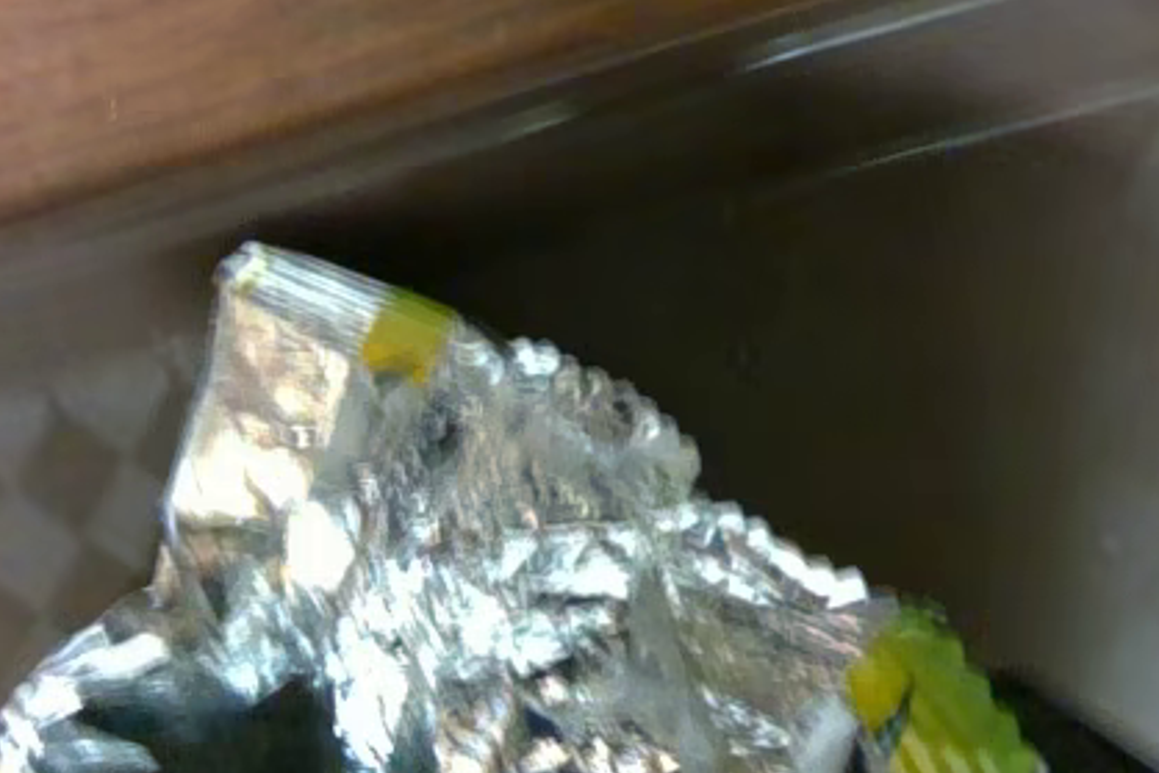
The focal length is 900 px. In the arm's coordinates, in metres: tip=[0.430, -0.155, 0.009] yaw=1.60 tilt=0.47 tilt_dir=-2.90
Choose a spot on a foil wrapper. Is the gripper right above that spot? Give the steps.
Foil wrapper: at (453, 552)
Going straight down, the gripper lands at: (633, 720)
Gap right in the image: about -0.013 m
Gap up in the image: about 0.021 m
Image right, in the arm's axes = (cos(yaw), sin(yaw)) = (cos(1.60), sin(1.60)) = (-0.029, 1.000)
Image up, in the arm's axes = (-sin(yaw), cos(yaw)) = (-1.000, -0.029)
Move = gap right * image right + gap up * image up = -0.013 * (-0.029, 1.000) + 0.021 * (-1.000, -0.029) = (-0.021, -0.014) m
Goal = tip + move = (0.430, -0.155) + (-0.021, -0.014) = (0.409, -0.169) m
Distance to move = sqrt((-0.021)^2 + (-0.014)^2) = 0.025 m
Lined up (within 0.02 m)? 0.025 >= 0.02, so no
